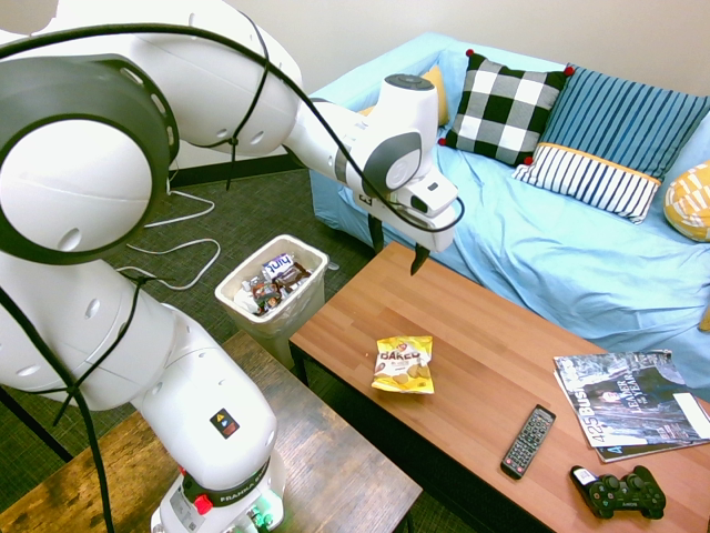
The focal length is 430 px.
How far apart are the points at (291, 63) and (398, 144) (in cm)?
21.8
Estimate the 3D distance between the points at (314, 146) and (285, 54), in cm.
23.2
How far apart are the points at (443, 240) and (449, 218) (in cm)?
3.7
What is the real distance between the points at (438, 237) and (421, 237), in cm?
4.2
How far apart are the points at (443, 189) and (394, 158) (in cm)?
14.4
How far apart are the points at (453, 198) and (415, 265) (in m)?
0.160
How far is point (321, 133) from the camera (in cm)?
57.6
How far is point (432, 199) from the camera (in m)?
0.646
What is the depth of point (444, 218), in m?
0.667
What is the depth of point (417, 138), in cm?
57.2
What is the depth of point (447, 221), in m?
0.674
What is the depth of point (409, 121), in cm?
56.8
